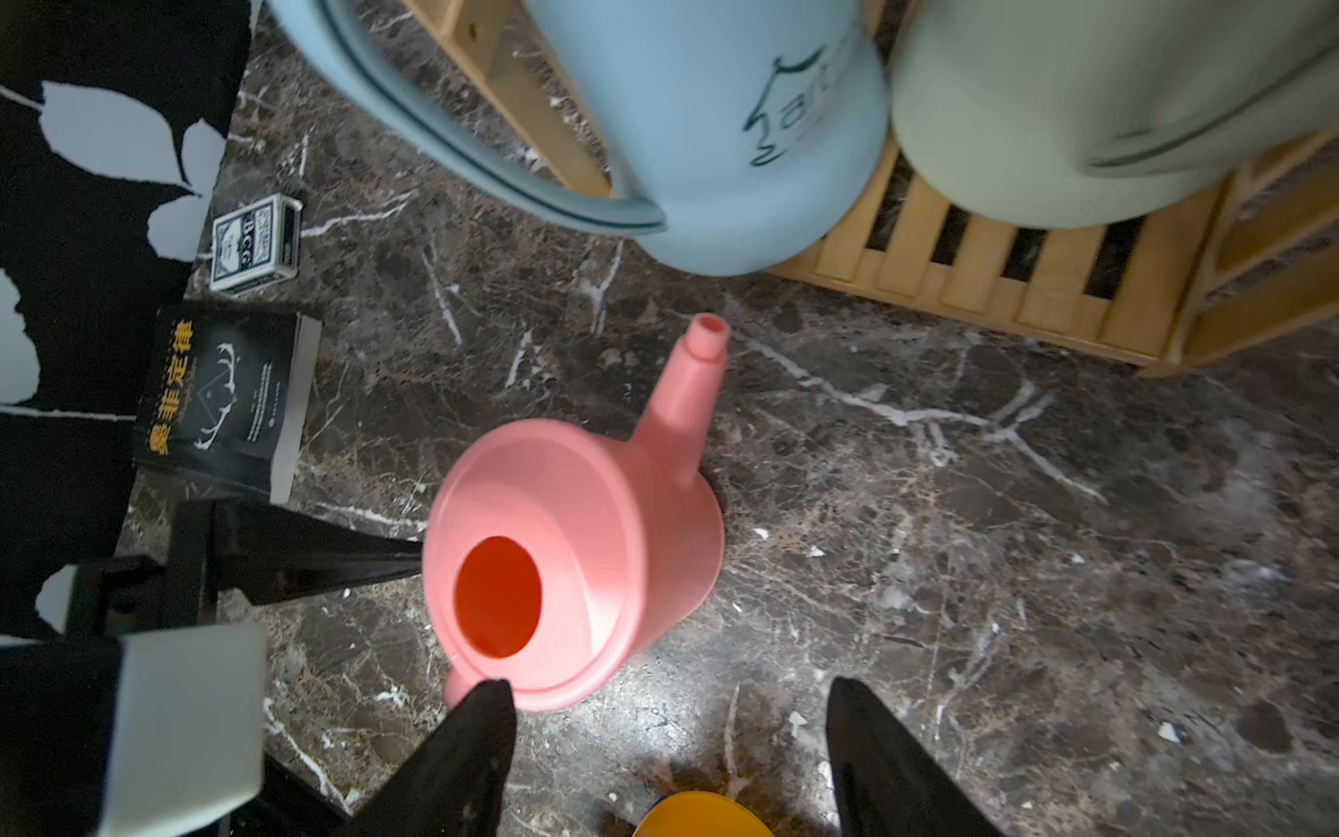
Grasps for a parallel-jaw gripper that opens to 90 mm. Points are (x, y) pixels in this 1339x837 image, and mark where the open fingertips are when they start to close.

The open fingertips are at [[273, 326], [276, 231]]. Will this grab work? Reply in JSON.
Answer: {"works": false, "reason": "finger_hits_object"}

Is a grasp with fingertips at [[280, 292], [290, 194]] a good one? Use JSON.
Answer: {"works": true}

